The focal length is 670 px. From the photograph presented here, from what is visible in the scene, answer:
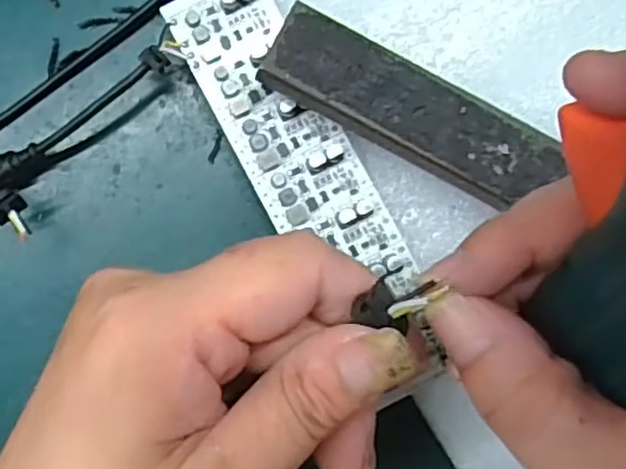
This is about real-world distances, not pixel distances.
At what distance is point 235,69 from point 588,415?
17.0cm

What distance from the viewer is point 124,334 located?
0.14 m

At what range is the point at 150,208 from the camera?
26.8cm

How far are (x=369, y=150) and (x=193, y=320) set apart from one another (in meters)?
0.14

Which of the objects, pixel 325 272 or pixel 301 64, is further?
pixel 301 64

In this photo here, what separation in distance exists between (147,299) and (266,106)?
0.439 ft

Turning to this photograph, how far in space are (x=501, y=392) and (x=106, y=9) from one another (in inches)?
8.40

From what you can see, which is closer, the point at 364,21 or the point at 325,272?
the point at 325,272

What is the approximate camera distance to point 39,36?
26.1 centimetres

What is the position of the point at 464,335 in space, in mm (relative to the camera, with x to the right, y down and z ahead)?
(32, 22, 152)

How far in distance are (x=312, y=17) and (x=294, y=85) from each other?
0.083 ft

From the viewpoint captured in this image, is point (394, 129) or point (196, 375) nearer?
point (196, 375)

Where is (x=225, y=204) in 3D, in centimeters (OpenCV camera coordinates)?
(-3.6, -1.2, 27.1)

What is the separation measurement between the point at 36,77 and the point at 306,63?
0.11 m

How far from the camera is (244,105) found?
0.832 feet

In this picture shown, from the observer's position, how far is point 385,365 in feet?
0.48

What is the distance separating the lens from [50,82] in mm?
260

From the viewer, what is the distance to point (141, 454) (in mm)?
132

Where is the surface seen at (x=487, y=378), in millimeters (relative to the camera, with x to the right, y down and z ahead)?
(36, 30, 147)

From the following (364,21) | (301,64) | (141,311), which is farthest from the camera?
(364,21)

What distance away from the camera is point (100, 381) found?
0.13m

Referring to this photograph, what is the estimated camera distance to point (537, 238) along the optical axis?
154 mm

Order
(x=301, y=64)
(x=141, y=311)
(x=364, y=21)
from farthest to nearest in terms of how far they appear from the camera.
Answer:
(x=364, y=21), (x=301, y=64), (x=141, y=311)
